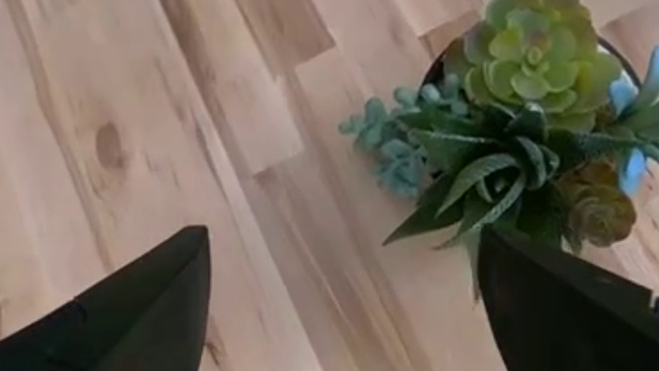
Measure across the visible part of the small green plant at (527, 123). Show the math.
Real span ≈ 11.1 cm
Opposite edges: (459, 38), (622, 240)
Apparent span = √((622 − 459)² + (240 − 38)²) = 260 px
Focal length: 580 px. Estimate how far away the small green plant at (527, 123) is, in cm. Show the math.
Depth = focal length × real span ÷ apparent span = 580 × 11.1 ÷ 260 = 24.8 cm
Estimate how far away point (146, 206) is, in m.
0.34
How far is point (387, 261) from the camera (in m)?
0.31
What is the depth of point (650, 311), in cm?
7.0
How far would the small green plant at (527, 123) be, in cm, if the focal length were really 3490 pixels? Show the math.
Depth = focal length × real span ÷ apparent span = 3490 × 11.1 ÷ 260 = 149.0 cm
